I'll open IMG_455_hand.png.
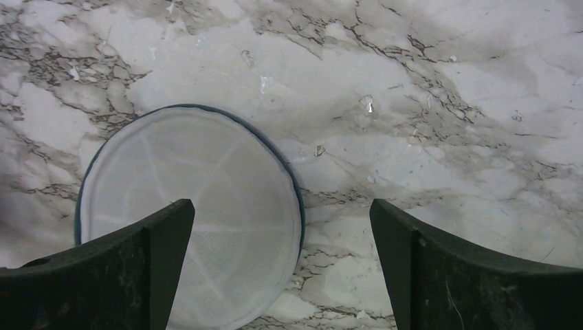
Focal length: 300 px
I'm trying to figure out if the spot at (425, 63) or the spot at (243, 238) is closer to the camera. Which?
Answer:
the spot at (425, 63)
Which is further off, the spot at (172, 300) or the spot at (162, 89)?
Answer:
the spot at (162, 89)
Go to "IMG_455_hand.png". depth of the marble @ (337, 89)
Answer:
199 mm
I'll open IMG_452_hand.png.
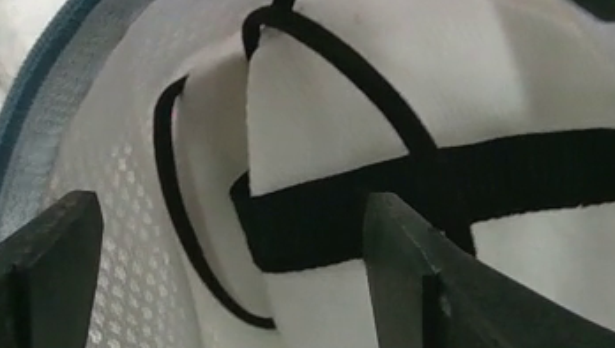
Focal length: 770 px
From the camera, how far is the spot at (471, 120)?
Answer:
191 mm
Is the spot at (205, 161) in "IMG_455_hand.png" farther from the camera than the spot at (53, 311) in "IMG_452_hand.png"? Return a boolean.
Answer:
true
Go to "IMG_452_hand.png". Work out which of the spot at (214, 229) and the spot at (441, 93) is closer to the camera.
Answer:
the spot at (441, 93)
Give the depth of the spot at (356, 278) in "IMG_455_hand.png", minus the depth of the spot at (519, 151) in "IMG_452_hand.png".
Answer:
39 mm
